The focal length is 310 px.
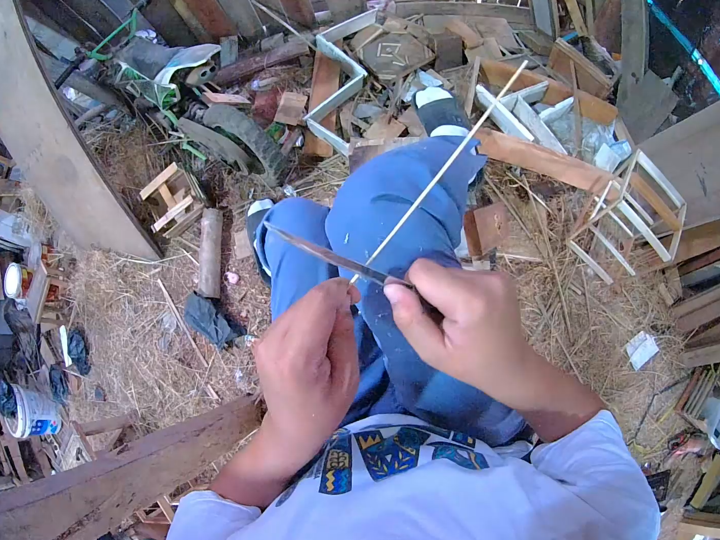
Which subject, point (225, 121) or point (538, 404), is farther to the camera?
point (225, 121)

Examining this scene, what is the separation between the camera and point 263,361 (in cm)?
20.3

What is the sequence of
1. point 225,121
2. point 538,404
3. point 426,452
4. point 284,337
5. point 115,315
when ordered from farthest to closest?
point 115,315, point 225,121, point 426,452, point 538,404, point 284,337

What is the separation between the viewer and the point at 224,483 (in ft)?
0.917

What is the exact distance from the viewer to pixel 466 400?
335 mm

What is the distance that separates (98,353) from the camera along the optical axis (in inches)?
39.73

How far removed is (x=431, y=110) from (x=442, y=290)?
63.0cm

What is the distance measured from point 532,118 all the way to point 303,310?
0.990 meters

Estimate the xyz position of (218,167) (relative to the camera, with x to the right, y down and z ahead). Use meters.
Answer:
(-0.569, -0.413, 1.129)

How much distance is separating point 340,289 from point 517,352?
0.490 ft

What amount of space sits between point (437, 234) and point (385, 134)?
2.565 ft

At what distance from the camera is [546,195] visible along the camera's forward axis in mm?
852

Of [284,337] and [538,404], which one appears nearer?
[284,337]

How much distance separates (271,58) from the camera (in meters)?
1.080

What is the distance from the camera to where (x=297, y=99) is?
105.5cm

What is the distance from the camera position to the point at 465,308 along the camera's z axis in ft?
0.657

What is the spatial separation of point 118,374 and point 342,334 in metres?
1.303

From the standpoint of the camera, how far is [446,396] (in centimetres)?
33.2

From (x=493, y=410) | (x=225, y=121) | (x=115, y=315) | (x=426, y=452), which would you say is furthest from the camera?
(x=115, y=315)

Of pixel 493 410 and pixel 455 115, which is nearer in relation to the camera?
pixel 493 410

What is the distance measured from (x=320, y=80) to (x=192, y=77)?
1.729 ft

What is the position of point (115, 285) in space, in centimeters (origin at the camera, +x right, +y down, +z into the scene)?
(-99.7, 7.0, 99.7)

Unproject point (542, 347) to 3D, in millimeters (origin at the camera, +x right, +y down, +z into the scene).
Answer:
(546, 233, 800)
